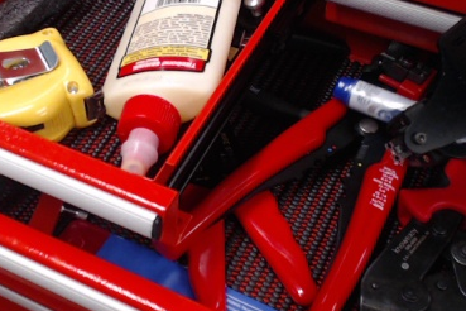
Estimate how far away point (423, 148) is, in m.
0.337
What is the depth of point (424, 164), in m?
0.360
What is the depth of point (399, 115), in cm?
36.0
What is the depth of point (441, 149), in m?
0.352
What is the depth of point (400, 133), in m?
0.368
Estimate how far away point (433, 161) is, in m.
0.351
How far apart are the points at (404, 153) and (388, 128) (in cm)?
3.7
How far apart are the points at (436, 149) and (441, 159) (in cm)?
0.5
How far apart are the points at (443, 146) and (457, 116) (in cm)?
1.8
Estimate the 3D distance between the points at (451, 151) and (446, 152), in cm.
0.5
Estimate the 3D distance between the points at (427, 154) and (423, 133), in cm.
1.7
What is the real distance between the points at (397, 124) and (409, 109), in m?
0.013
